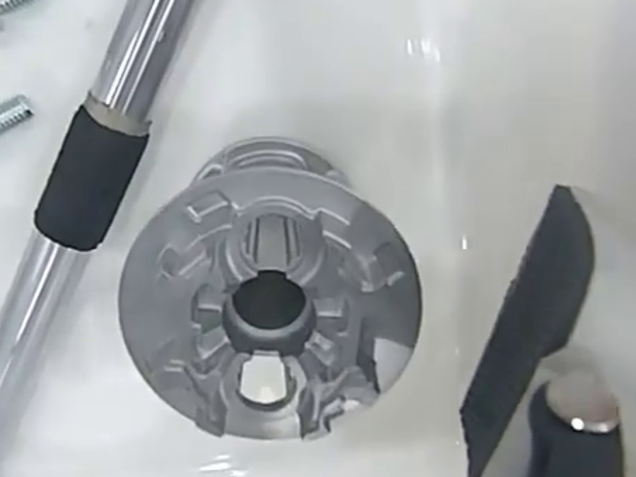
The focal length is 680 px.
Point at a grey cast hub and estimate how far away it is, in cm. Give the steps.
Pixel: (269, 303)
Opposite edges: (170, 405), (368, 202)
Apparent span = √((368 − 170)² + (405 − 202)²) = 284 px
Physical span ≈ 5.1 cm
Depth = focal length × physical span / apparent span = 680 × 5.1 / 284 = 12.2 cm
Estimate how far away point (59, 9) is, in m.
0.167
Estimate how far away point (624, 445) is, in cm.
7.4
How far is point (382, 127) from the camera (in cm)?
17.4
